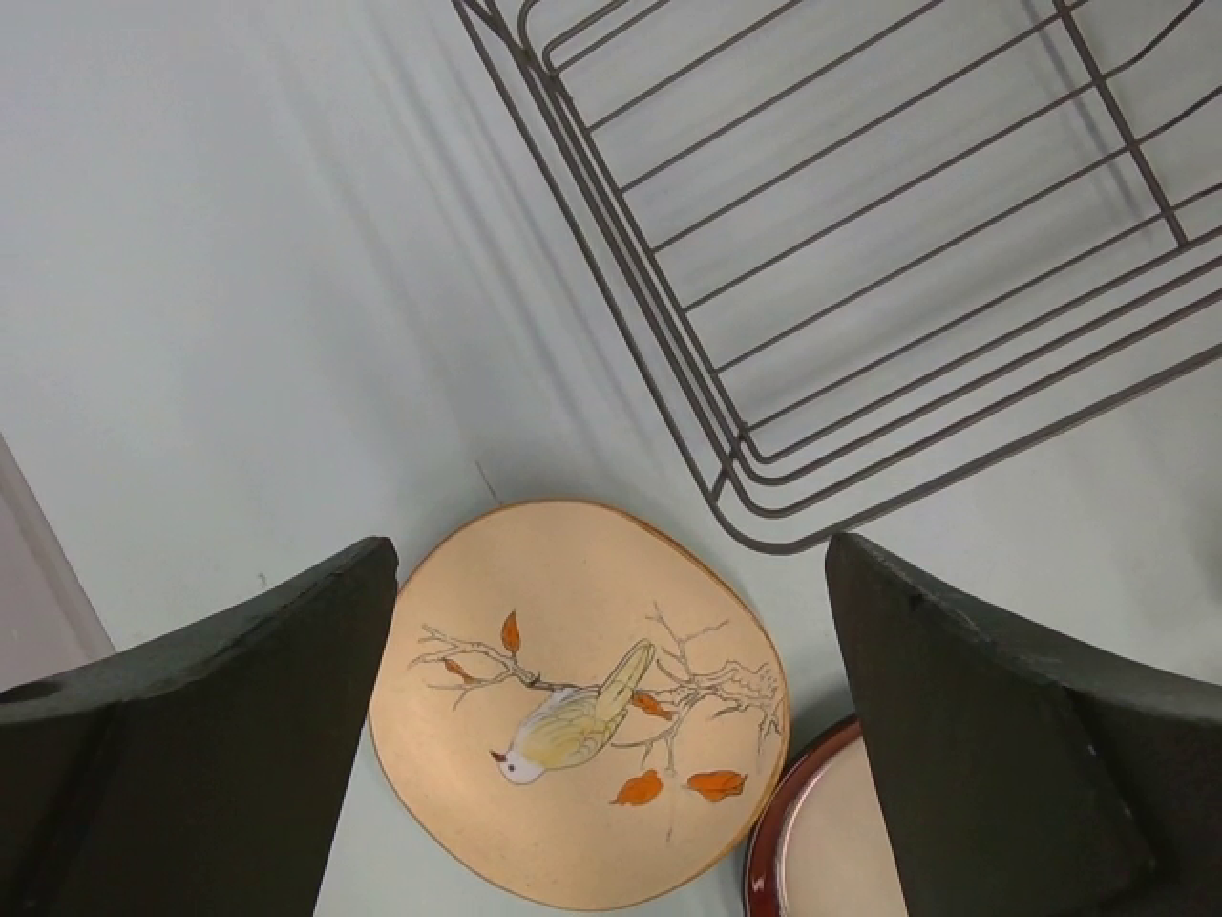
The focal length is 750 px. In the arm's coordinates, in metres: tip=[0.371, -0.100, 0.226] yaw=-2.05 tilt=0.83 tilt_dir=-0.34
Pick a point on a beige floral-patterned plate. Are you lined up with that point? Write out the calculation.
Beige floral-patterned plate: at (579, 715)
Going straight down, the gripper lands at: (685, 474)
Error right in the picture ≈ -0.053 m
Error up in the picture ≈ -0.121 m
Picture right, in the arm's axes = (cos(yaw), sin(yaw)) = (cos(-2.05), sin(-2.05)) = (-0.461, -0.887)
Picture up, in the arm's axes = (-sin(yaw), cos(yaw)) = (0.887, -0.461)
Move = error right · picture right + error up · picture up = -0.053 · (-0.461, -0.887) + (-0.121) · (0.887, -0.461) = (-0.083, 0.103) m
Goal = tip + move = (0.371, -0.100) + (-0.083, 0.103) = (0.288, 0.003) m
Distance to move = √((-0.083)² + 0.103²) = 0.132 m
Lined up (within 0.02 m)? 0.132 ≥ 0.02, so no
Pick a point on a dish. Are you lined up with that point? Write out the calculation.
Dish: at (821, 860)
Going straight down, the gripper lands at: (685, 474)
Error right in the picture ≈ 0.067 m
Error up in the picture ≈ -0.189 m
Picture right, in the arm's axes = (cos(yaw), sin(yaw)) = (cos(-2.05), sin(-2.05)) = (-0.461, -0.887)
Picture up, in the arm's axes = (-sin(yaw), cos(yaw)) = (0.887, -0.461)
Move = error right · picture right + error up · picture up = 0.067 · (-0.461, -0.887) + (-0.189) · (0.887, -0.461) = (-0.199, 0.028) m
Goal = tip + move = (0.371, -0.100) + (-0.199, 0.028) = (0.172, -0.072) m
Distance to move = √((-0.199)² + 0.028²) = 0.201 m
Lined up (within 0.02 m)? 0.201 ≥ 0.02, so no
